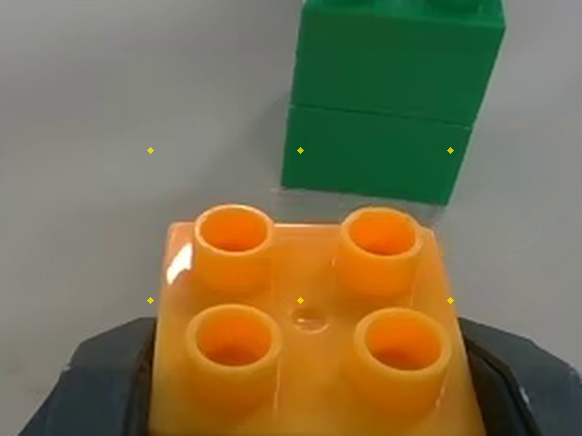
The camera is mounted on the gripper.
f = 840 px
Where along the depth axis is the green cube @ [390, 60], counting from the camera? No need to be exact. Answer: 0.14 m
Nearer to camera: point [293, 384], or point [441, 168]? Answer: Point [293, 384]
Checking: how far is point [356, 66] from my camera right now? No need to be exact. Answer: 0.14 m
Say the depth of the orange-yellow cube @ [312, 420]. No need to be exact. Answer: 0.08 m
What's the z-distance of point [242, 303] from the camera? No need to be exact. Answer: 0.09 m
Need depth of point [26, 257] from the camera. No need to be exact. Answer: 0.15 m
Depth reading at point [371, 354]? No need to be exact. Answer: 0.08 m
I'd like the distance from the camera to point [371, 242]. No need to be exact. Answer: 0.09 m
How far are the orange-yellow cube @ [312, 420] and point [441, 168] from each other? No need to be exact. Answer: 0.09 m
